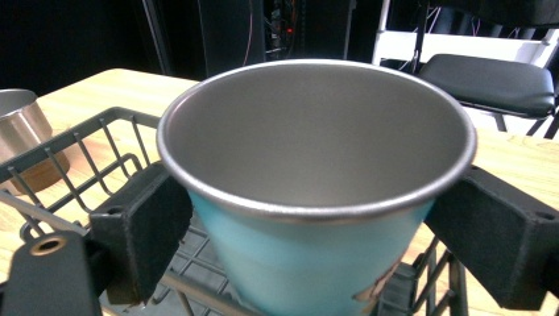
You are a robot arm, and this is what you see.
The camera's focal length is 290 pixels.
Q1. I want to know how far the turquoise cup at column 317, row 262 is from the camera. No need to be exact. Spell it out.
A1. Five centimetres.

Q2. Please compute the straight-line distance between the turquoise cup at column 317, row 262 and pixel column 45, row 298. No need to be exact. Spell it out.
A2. Five centimetres.

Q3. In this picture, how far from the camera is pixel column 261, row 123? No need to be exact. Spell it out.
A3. Eleven centimetres.

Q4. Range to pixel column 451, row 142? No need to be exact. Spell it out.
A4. Seven centimetres.

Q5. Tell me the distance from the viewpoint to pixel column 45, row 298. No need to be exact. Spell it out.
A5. Five centimetres.

